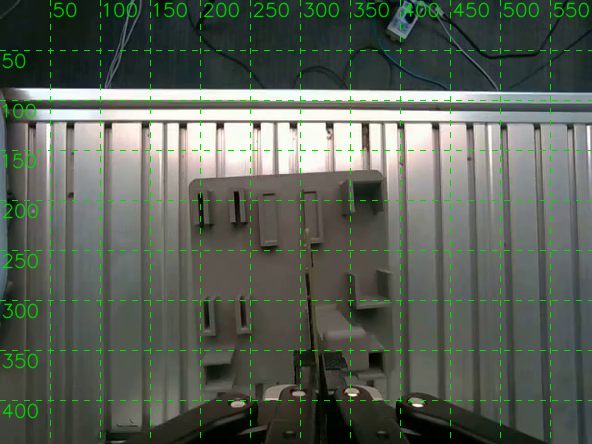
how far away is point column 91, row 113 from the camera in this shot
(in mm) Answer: 389mm
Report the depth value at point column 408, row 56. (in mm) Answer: 1276mm
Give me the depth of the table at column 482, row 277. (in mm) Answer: 404mm
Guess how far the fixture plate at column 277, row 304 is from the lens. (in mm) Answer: 385mm
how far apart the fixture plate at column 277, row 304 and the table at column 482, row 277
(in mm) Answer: 228mm
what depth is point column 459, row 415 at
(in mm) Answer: 99mm
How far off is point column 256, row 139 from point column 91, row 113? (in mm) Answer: 179mm
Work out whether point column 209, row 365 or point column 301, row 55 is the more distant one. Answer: point column 301, row 55
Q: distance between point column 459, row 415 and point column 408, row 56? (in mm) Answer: 1390mm
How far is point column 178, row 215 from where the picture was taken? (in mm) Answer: 390mm
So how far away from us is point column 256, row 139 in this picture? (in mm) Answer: 402mm
